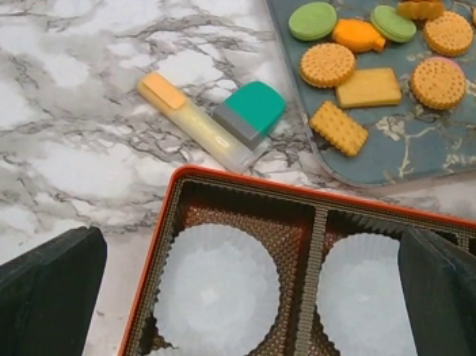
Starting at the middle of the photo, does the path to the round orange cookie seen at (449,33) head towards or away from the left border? Away from
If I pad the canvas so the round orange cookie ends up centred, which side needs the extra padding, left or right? Right
